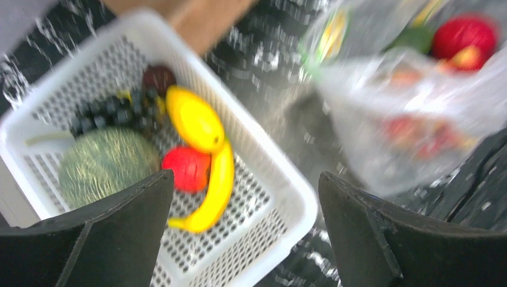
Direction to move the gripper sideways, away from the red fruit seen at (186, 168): right.
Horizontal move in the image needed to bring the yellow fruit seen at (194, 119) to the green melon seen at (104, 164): left.
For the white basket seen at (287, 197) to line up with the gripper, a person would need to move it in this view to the left.
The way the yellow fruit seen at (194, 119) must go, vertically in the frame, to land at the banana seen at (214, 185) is down.
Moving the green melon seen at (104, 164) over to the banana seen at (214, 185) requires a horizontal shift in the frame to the right.
